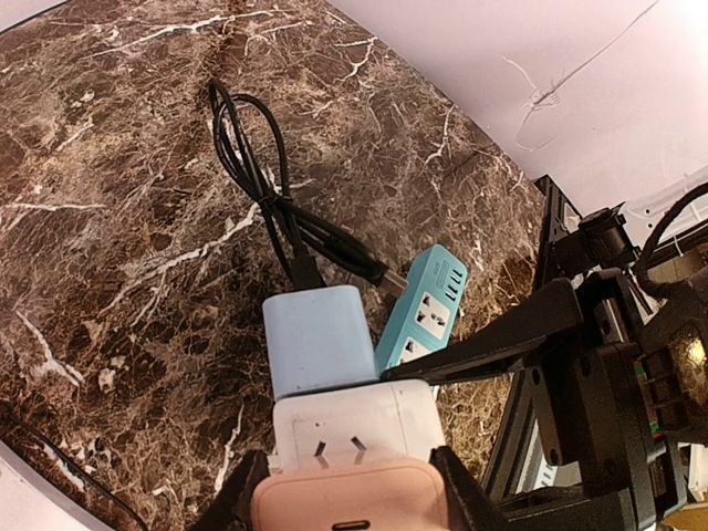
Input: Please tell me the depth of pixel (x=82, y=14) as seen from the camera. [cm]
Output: I'd say 30.1 centimetres.
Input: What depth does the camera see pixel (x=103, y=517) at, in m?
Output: Roughly 0.174 metres.
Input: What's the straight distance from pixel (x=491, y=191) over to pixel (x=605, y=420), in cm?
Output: It's about 46.2 centimetres.
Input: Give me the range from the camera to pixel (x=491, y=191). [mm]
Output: Looks like 519 millimetres.
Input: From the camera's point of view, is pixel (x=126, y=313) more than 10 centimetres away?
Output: yep
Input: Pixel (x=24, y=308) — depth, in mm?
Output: That's 198 millimetres.
